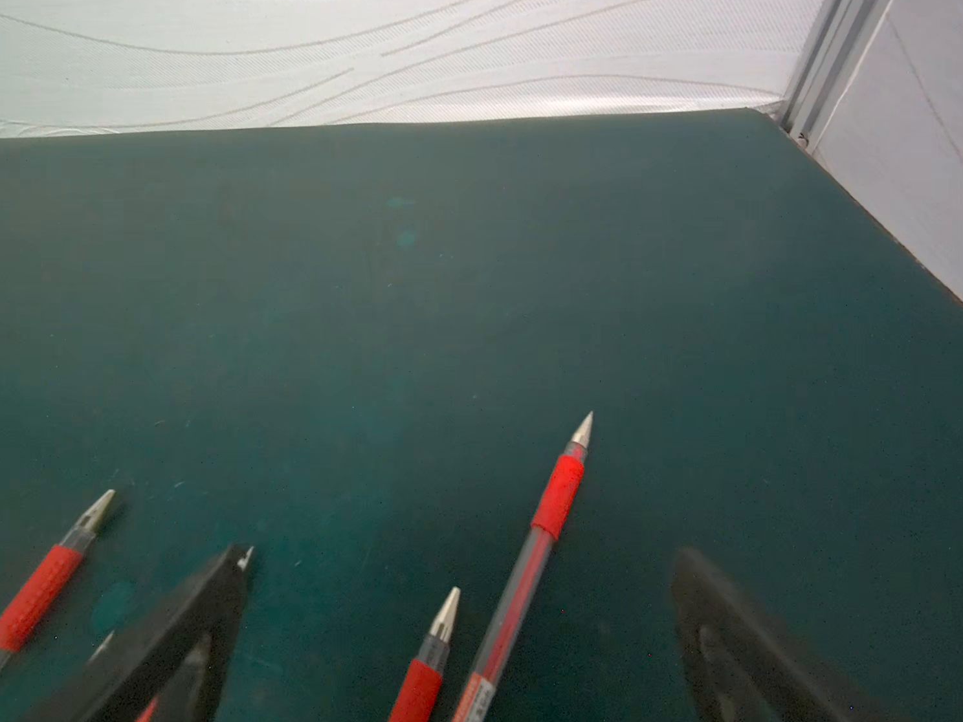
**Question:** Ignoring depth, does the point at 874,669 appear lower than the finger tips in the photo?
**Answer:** Yes.

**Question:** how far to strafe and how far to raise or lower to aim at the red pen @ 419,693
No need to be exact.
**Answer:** That's 9 mm left and 64 mm down.

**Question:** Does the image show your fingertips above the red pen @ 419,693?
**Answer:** Yes.

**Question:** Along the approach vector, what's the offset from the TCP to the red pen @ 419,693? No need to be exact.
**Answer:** Around 10 mm forward.

